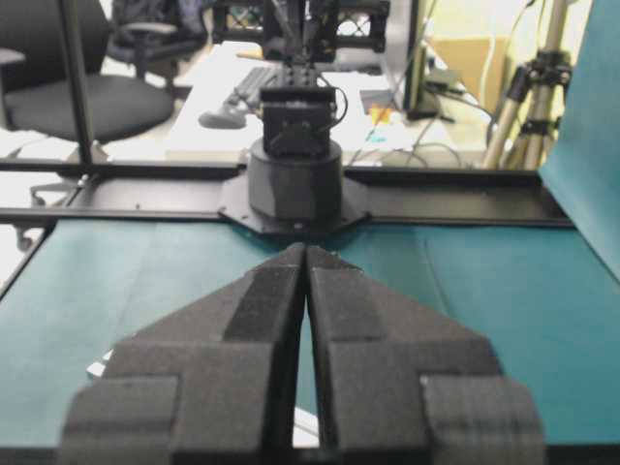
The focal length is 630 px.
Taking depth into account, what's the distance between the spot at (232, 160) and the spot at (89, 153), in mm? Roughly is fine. 309 mm.
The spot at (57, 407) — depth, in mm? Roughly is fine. 532 mm.
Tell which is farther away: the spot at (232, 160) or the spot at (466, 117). The spot at (466, 117).
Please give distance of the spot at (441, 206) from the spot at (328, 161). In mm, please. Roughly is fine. 200 mm.
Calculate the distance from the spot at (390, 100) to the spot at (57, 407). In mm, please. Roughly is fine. 1131 mm.
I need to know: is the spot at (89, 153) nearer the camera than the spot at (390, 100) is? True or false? True.
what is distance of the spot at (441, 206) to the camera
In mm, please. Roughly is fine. 891 mm.
